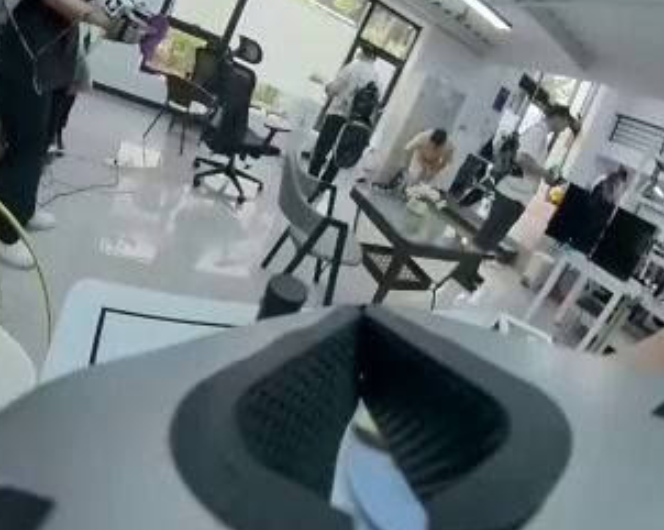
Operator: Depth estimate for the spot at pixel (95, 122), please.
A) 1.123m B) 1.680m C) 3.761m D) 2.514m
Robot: D)
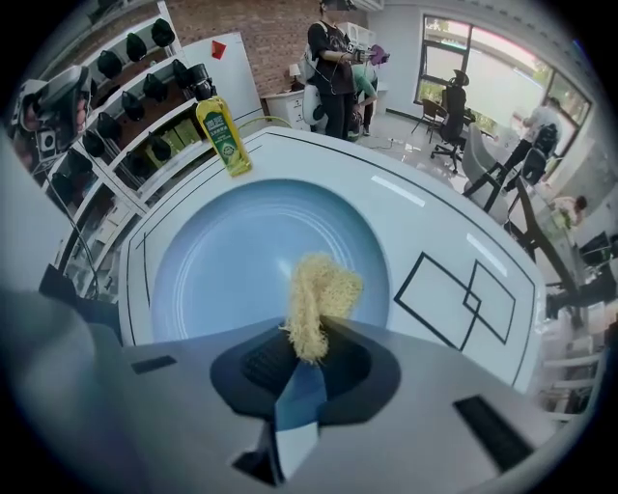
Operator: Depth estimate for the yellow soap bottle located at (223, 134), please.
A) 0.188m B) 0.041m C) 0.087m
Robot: A)
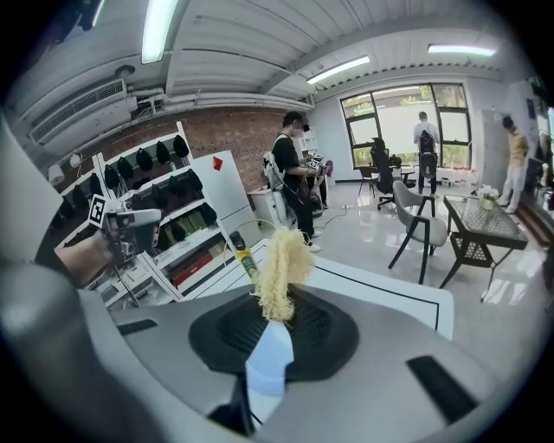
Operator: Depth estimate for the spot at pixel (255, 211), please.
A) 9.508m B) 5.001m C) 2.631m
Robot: C)
